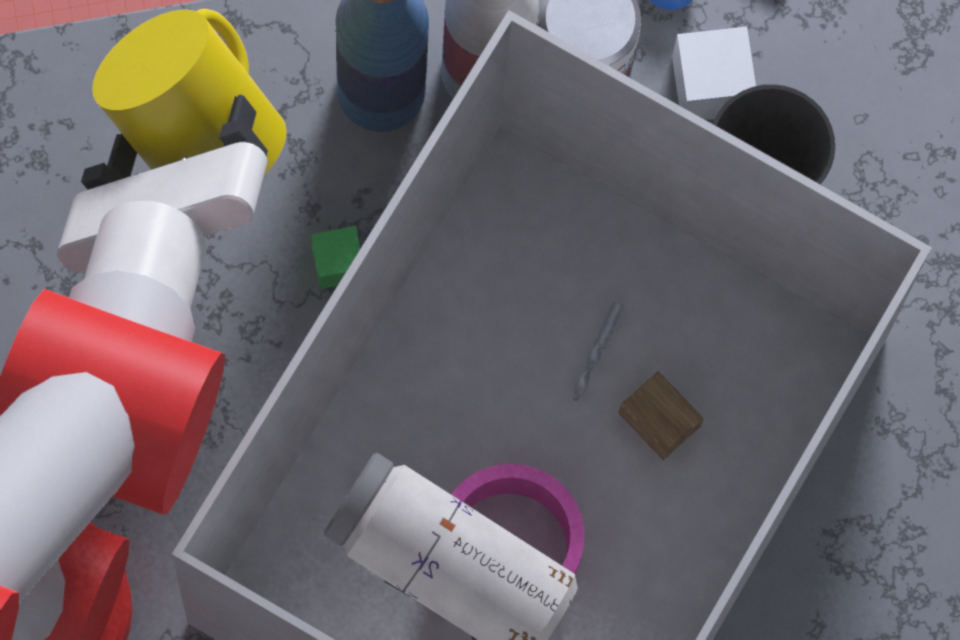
The camera depth at the mug at pixel 181,88 is 8 feet.
In this image, the depth of the jar at pixel 449,556 is roughly 8 feet.
The Euclidean distance from the mug at pixel 181,88 to the jar at pixel 449,556 measures 1 foot.
